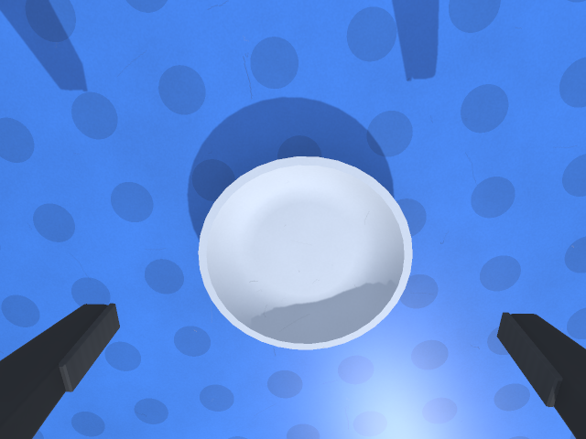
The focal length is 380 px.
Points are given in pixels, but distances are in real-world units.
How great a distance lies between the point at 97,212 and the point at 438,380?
0.549 feet

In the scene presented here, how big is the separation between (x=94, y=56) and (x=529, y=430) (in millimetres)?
251

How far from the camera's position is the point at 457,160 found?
0.464 feet

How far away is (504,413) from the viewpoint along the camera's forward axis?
0.600 feet

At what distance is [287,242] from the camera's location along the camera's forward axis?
0.149 metres

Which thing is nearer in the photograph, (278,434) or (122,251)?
(122,251)

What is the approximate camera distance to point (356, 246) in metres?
0.150

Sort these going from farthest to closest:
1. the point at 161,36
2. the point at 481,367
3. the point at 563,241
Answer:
the point at 481,367 → the point at 563,241 → the point at 161,36

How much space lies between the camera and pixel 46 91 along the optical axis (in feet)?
0.443

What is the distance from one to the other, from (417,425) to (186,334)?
0.121 metres

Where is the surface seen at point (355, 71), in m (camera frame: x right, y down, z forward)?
(0.022, -0.051, 0.131)

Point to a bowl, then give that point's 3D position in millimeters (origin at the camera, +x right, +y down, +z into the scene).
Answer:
(305,252), at (5, 13, 151)

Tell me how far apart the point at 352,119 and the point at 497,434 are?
172mm

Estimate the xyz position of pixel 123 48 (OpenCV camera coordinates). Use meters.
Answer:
(-0.058, -0.059, 0.130)

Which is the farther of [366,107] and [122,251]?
[122,251]

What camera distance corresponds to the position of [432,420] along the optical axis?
0.607ft

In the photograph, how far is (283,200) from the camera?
0.144 metres

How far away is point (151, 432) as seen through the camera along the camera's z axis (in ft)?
0.625
